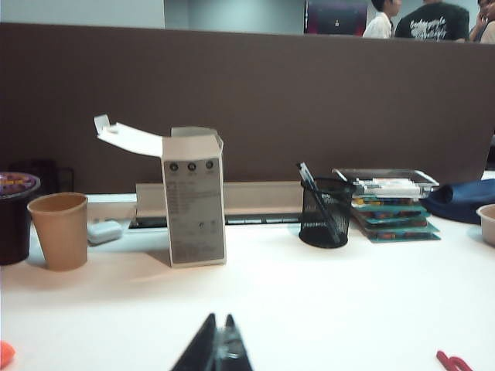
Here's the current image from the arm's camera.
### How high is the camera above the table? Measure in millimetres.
270mm

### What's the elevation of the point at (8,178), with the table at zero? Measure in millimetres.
117mm

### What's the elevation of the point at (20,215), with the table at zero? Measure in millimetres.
76mm

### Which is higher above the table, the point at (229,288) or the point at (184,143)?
The point at (184,143)

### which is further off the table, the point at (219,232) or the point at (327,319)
The point at (219,232)

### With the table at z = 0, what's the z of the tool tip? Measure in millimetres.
205mm

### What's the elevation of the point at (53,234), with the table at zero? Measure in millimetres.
60mm

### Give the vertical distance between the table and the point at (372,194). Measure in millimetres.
60mm

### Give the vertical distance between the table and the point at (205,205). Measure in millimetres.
95mm

